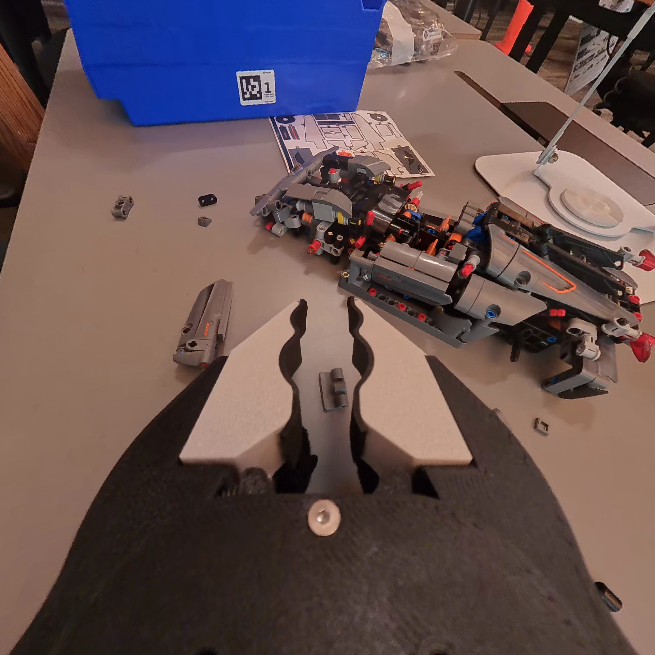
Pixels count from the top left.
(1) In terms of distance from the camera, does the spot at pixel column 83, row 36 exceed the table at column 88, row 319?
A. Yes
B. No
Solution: A. Yes
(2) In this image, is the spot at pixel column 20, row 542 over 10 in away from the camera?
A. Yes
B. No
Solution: B. No
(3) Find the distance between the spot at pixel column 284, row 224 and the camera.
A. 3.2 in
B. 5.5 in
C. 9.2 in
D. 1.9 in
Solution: C. 9.2 in
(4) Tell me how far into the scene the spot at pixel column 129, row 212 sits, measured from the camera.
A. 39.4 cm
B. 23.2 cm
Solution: B. 23.2 cm
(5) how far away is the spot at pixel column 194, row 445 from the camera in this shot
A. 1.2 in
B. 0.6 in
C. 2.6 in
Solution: C. 2.6 in
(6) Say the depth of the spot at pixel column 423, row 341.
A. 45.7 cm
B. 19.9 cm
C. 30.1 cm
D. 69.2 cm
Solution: B. 19.9 cm
